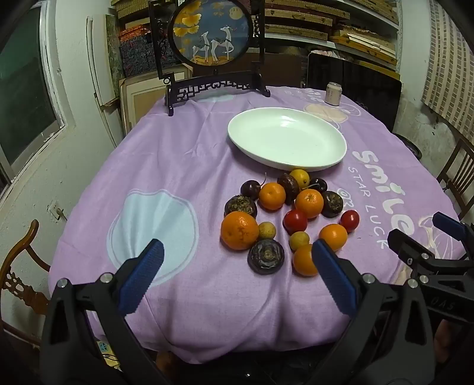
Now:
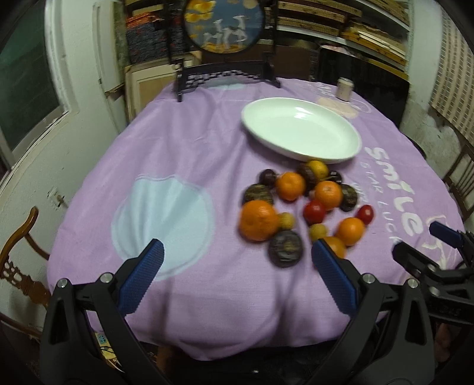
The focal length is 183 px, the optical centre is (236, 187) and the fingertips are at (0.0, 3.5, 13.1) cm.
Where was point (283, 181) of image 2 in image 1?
[265, 192]
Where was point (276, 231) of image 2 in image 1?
[256, 240]
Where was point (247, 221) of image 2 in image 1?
[227, 231]
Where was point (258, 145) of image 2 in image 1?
[243, 157]
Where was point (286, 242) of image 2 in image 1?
[265, 251]
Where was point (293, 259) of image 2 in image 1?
[273, 267]
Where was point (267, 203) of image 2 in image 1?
[247, 214]
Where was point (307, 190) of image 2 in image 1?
[288, 199]
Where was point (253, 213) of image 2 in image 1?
[233, 224]
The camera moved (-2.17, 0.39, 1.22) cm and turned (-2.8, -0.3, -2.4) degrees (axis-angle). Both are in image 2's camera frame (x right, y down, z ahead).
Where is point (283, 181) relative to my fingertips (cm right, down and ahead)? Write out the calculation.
In image 1: (265, 192)
Lens distortion: too large to triangulate
Depth ≈ 23.4 cm
Right of the camera ≈ 6.2 cm
Down from the camera ≈ -0.8 cm
From the fingertips = (right, down, depth) − fingertips = (6.2, -0.8, 23.4) − (0.0, 3.5, 13.1) = (6.2, -4.3, 10.3) cm
Between the fingers? no
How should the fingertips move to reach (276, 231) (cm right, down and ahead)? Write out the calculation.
In image 1: (256, 240)
Lens distortion: small
With the camera's turn undone = (256, 240) rotated by (2.8, 0.3, 2.4) degrees = (255, 231)
Parallax in x = 255 − 276 = -21 px
Pixels from centre = 255 − 236 = 19 px
Depth = (focal length × move right − pixels from centre × move ahead) / parallax = (183 × (-2.17) − 19 × 1.22) / (-21) = (-397.11 − 23.18) / (-21) = -420.29 / (-21) = 20.0 cm
Right of the camera ≈ 4.5 cm
Down from the camera ≈ 4.9 cm
From the fingertips = (right, down, depth) − fingertips = (4.5, 4.9, 20.0) − (0.0, 3.5, 13.1) = (4.5, 1.4, 6.9) cm
Between the fingers? no
